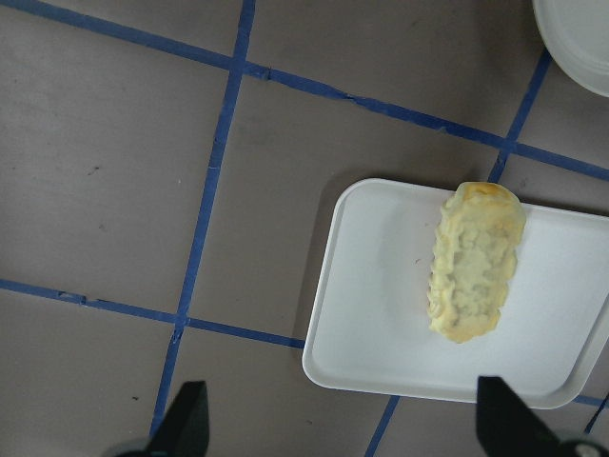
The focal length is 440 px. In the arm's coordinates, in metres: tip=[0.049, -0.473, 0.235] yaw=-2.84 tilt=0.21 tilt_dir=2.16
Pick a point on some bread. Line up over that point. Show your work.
Bread: at (479, 232)
Where the gripper would land: (302, 210)
Offset right in the picture ≈ 0.137 m
Offset up in the picture ≈ -0.010 m
Picture right, in the arm's axes = (cos(yaw), sin(yaw)) = (cos(-2.84), sin(-2.84)) = (-0.955, -0.297)
Picture up, in the arm's axes = (-sin(yaw), cos(yaw)) = (0.297, -0.955)
Move = offset right × picture right + offset up × picture up = 0.137 × (-0.955, -0.297) + (-0.010) × (0.297, -0.955) = (-0.134, -0.031) m
New position = tip + move = (0.049, -0.473) + (-0.134, -0.031) = (-0.085, -0.504) m
Length of the move = √((-0.134)² + (-0.031)²) = 0.138 m
Lined up before the move (within 0.02 m)? 0.138 ≥ 0.02, so no
